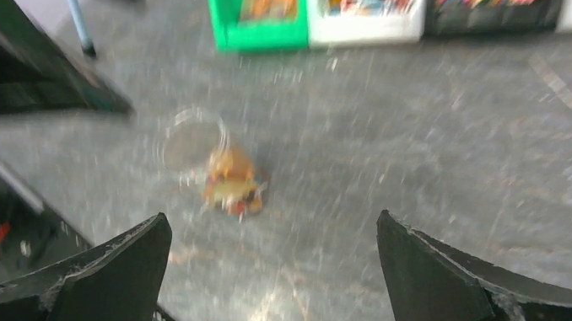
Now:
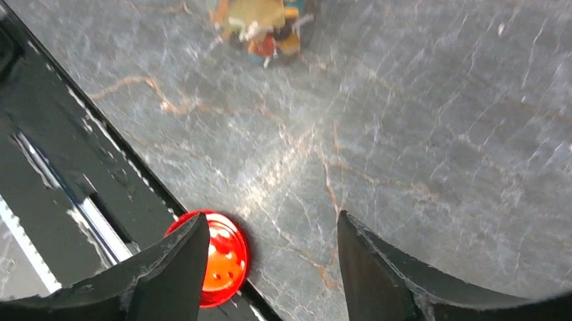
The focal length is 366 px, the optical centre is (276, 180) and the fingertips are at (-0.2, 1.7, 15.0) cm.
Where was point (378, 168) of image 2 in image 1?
[326, 277]
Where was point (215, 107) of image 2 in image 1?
[208, 253]
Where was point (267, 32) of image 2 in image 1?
[239, 199]
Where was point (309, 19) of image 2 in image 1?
[265, 188]
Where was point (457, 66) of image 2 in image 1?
[362, 203]
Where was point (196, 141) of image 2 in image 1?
[196, 280]
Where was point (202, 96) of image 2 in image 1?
[198, 247]
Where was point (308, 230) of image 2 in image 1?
out of view
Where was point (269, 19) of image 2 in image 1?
[240, 191]
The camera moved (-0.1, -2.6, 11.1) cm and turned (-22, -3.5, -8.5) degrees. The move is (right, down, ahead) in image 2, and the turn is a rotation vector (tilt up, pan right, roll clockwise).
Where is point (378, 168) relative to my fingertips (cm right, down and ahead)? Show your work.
Same point in image 1: (326, 277)
Lens distortion: small
Corrected for the turn = (326, 277) rotated by (22, 3.5, 8.5) degrees = (343, 143)
Shift in x = 343 - 378 = -35 px
Pixels from centre = 343 - 276 = 67 px
Depth = (focal length * move right - pixels from centre * move ahead) / shift = (366 * (-0.1) - 67 * 11.1) / (-35) = (-36.6 - 743.7) / (-35) = -780.3 / (-35) = 22.3 cm
Right of the camera = (x - centre x) * depth / focal length = (378 - 276) * 22.3 / 366 = 6.2 cm
Down from the camera = (y - centre y) * depth / focal length = (168 - 180) * 22.3 / 366 = -0.7 cm
Offset = (right, down, depth) - fingertips = (6.2, -0.7, 22.3) - (-0.2, 1.7, 15.0) = (6.4, -2.4, 7.3) cm
Between the fingers? no
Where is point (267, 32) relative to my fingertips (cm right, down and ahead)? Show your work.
Same point in image 1: (239, 199)
Lens distortion: small, but the parallax is too slight for a reliable depth
Depth: about 22.2 cm
Right of the camera = (x - centre x) * depth / focal length = (267 - 276) * 22.2 / 366 = -0.5 cm
Down from the camera = (y - centre y) * depth / focal length = (32 - 180) * 22.2 / 366 = -9.0 cm
Offset = (right, down, depth) - fingertips = (-0.5, -9.0, 22.2) - (-0.2, 1.7, 15.0) = (-0.3, -10.7, 7.2) cm
Between the fingers? no
